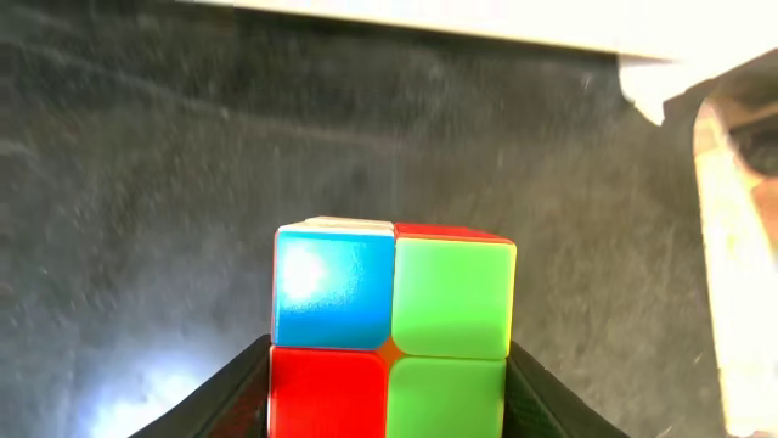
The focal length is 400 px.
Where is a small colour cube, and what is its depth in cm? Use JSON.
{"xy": [333, 253], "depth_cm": 8.0}
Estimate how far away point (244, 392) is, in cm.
7.6
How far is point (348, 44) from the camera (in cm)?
27.6
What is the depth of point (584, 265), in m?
0.284
